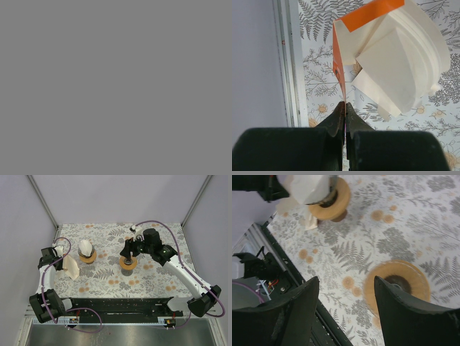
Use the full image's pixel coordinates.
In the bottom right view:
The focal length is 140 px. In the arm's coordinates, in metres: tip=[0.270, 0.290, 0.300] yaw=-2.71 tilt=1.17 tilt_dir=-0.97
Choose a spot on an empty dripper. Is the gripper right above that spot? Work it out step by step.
Empty dripper: at (399, 282)
Going straight down, the gripper lands at: (382, 292)
Offset right in the image ~ 0.052 m
Offset up in the image ~ 0.011 m
Image right, in the arm's axes = (cos(yaw), sin(yaw)) = (cos(-2.71), sin(-2.71)) = (-0.908, -0.418)
Image up, in the arm's axes = (-sin(yaw), cos(yaw)) = (0.418, -0.908)
Move = offset right * image right + offset up * image up = 0.052 * (-0.908, -0.418) + 0.011 * (0.418, -0.908) = (-0.043, -0.032) m
New position = tip + move = (0.270, 0.290) + (-0.043, -0.032) = (0.227, 0.258) m
Distance to move = sqrt((-0.043)**2 + (-0.032)**2) = 0.054 m
Lined up (within 0.02 m)? 0.054 >= 0.02, so no
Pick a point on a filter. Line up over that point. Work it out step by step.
Filter: at (308, 187)
Going straight down, the gripper lands at: (382, 292)
Offset right in the image ~ -0.097 m
Offset up in the image ~ 0.196 m
Image right, in the arm's axes = (cos(yaw), sin(yaw)) = (cos(-2.71), sin(-2.71)) = (-0.908, -0.418)
Image up, in the arm's axes = (-sin(yaw), cos(yaw)) = (0.418, -0.908)
Move = offset right * image right + offset up * image up = -0.097 * (-0.908, -0.418) + 0.196 * (0.418, -0.908) = (0.170, -0.137) m
New position = tip + move = (0.270, 0.290) + (0.170, -0.137) = (0.440, 0.153) m
Distance to move = sqrt(0.170**2 + (-0.137)**2) = 0.218 m
Lined up to begin with (within 0.02 m)? 0.218 >= 0.02, so no
